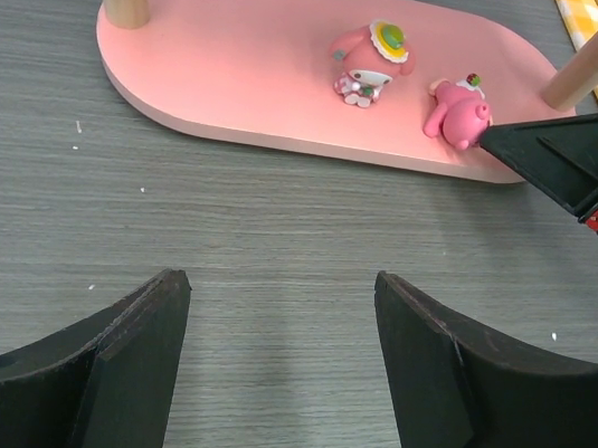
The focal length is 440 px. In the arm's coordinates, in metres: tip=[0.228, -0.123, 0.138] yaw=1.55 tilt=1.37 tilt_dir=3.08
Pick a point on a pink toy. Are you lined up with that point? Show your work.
Pink toy: pixel (375, 55)
Going straight down, the gripper lands at: (239, 360)
Offset right in the image ≈ 0.069 m
Offset up in the image ≈ 0.176 m
Image right, in the arm's axes = (cos(yaw), sin(yaw)) = (cos(1.55), sin(1.55)) = (0.021, 1.000)
Image up, in the arm's axes = (-sin(yaw), cos(yaw)) = (-1.000, 0.021)
Move = offset right × image right + offset up × image up = 0.069 × (0.021, 1.000) + 0.176 × (-1.000, 0.021) = (-0.175, 0.073) m
Target = tip + move = (0.228, -0.123) + (-0.175, 0.073) = (0.053, -0.050) m
Length of the move = √((-0.175)² + 0.073²) = 0.190 m
Lined up (within 0.02 m)? 0.190 ≥ 0.02, so no
